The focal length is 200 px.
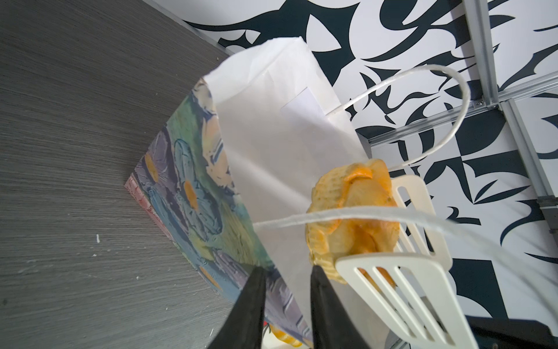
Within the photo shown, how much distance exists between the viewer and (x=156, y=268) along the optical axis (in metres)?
0.279

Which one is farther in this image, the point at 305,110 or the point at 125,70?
the point at 125,70

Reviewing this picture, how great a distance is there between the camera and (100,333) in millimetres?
230

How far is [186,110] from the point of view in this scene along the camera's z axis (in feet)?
0.349

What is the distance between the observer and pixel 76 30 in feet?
0.905

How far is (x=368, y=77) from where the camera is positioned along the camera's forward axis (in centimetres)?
58.1

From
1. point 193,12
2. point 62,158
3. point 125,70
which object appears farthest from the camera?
point 193,12

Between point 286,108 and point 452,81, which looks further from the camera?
point 452,81

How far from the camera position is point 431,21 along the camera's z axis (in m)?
0.436

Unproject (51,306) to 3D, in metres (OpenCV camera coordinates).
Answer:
(-0.251, 0.139, 0.211)

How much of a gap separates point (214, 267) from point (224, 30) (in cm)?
47.4

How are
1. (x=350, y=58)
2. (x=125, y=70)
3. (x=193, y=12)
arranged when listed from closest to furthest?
(x=125, y=70) < (x=193, y=12) < (x=350, y=58)

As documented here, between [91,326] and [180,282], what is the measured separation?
9.7 cm

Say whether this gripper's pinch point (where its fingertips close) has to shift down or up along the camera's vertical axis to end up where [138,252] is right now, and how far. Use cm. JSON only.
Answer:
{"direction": "down", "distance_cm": 5.5}

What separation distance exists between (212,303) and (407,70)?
0.705m

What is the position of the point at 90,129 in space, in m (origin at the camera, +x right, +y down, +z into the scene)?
(-0.260, -0.051, 0.262)

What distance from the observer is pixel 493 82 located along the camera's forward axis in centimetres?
55.1

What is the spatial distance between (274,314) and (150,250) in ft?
0.824

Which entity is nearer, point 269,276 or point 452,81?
point 269,276

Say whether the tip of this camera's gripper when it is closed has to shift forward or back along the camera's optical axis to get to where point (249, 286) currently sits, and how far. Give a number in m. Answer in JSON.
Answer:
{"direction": "back", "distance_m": 0.017}

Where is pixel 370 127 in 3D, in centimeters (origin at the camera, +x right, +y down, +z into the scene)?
(37.3, -17.0, 82.6)

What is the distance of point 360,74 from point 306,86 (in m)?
0.473

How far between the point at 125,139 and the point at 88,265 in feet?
0.523

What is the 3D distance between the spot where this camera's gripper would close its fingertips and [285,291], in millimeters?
8

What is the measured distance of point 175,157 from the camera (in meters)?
0.131

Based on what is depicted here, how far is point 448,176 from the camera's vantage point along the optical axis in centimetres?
72.5

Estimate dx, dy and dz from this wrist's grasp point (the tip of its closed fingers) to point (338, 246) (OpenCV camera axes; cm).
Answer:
(3.6, -0.7, 2.7)
